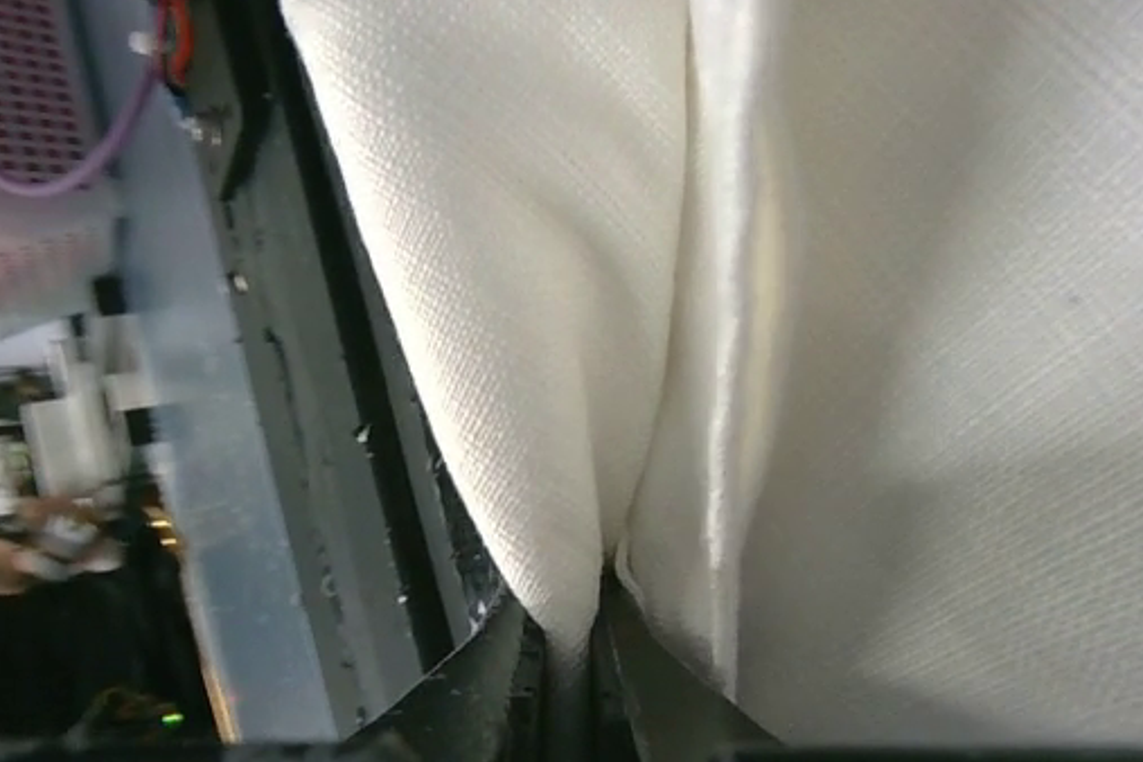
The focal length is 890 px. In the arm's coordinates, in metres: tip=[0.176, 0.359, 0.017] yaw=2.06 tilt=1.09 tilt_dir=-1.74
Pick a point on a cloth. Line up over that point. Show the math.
Cloth: pixel (835, 269)
Spot straight below the gripper: (610, 575)
Offset right in the picture ≈ 0.044 m
Offset up in the picture ≈ 0.056 m
Picture right, in the arm's axes = (cos(yaw), sin(yaw)) = (cos(2.06), sin(2.06)) = (-0.470, 0.883)
Picture up, in the arm's axes = (-sin(yaw), cos(yaw)) = (-0.883, -0.470)
Move = offset right × picture right + offset up × picture up = 0.044 × (-0.470, 0.883) + 0.056 × (-0.883, -0.470) = (-0.070, 0.013) m
Target = tip + move = (0.176, 0.359) + (-0.070, 0.013) = (0.106, 0.372) m
Distance to move = √((-0.070)² + 0.013²) = 0.071 m
Lined up to begin with (within 0.02 m)? 0.071 ≥ 0.02, so no
